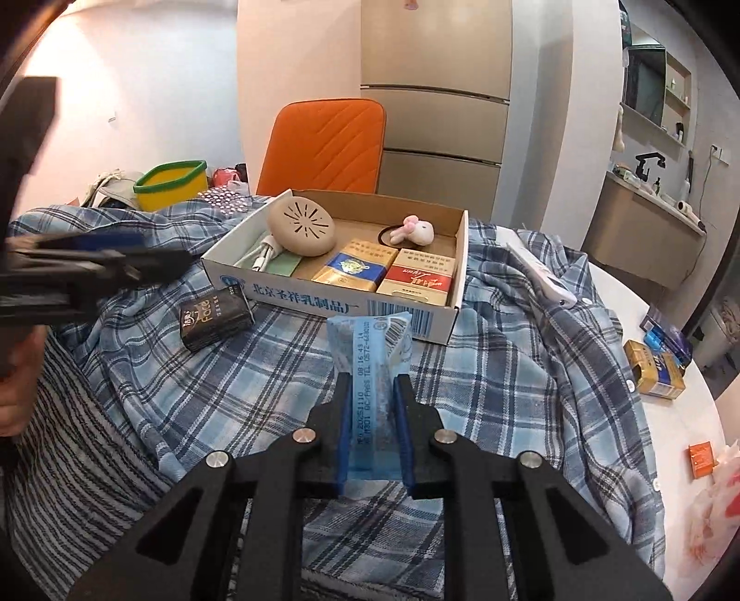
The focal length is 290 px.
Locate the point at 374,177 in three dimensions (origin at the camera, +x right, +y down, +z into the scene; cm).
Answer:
(1.2, -26.9, 53.9)

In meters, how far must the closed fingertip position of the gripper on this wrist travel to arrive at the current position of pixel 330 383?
0.068

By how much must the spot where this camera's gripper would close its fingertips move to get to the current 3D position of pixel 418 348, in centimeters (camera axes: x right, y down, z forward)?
(3.7, -0.6, 8.5)

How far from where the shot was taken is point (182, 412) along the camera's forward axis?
164 millimetres

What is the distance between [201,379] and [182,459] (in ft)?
0.222

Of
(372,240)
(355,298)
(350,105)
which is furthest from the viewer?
(350,105)

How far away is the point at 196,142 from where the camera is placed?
2249 millimetres

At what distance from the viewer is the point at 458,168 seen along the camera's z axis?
90.1 centimetres

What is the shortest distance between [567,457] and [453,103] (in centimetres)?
101.2

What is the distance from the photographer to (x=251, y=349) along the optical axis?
0.699 feet

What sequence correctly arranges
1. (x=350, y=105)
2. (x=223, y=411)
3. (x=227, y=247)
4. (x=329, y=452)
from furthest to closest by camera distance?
(x=350, y=105)
(x=227, y=247)
(x=223, y=411)
(x=329, y=452)

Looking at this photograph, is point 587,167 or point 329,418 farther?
point 587,167

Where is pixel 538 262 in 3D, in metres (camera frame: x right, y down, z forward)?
(0.193, -0.053, 0.280)

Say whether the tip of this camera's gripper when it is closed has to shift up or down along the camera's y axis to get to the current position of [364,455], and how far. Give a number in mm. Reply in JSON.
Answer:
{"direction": "down", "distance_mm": 22}

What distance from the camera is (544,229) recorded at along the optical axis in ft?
3.340

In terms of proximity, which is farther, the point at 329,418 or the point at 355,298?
the point at 355,298

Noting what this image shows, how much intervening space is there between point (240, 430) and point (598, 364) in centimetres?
26.6

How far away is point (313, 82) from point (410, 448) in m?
1.709

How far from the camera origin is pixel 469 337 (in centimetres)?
22.5

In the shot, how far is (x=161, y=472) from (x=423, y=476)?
0.512ft

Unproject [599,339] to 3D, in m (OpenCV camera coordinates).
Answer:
(0.185, 0.024, 0.173)

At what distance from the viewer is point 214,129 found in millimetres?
2349

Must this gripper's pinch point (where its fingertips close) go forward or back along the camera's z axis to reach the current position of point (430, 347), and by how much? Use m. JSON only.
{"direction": "forward", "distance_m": 0.087}

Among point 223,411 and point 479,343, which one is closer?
point 223,411

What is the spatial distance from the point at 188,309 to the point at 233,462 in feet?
0.650

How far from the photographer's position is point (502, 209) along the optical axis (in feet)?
4.725

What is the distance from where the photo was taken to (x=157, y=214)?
1.040 feet
